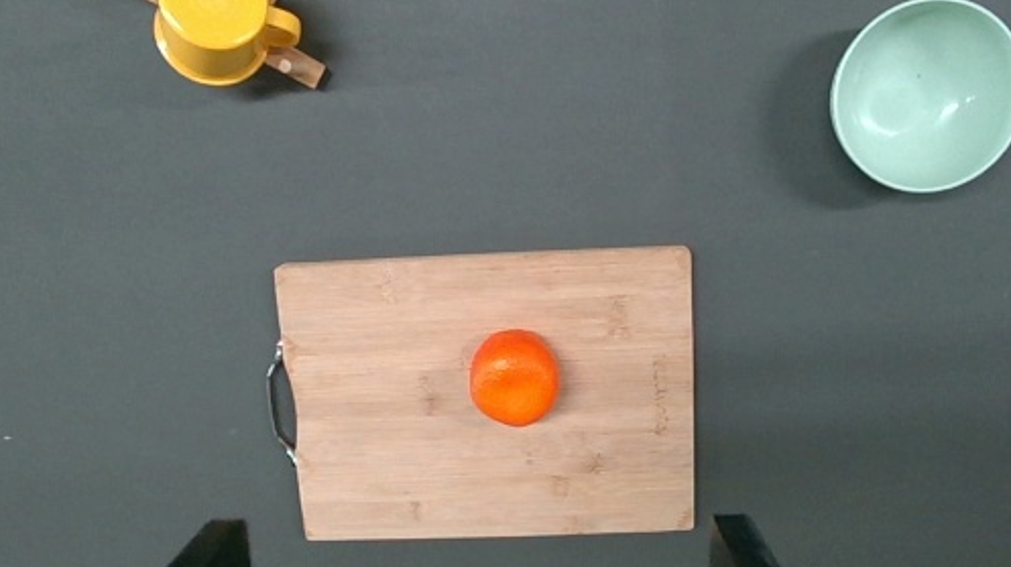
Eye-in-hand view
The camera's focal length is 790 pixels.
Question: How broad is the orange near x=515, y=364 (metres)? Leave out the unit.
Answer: 0.064

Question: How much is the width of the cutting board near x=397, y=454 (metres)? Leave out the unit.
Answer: 0.323

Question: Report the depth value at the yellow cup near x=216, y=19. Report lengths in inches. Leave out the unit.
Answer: 19.7

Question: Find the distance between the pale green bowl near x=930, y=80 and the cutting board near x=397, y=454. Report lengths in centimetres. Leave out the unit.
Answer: 50.7

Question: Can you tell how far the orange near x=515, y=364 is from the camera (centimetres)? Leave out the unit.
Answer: 57.3

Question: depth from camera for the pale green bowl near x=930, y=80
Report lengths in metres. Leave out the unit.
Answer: 0.582

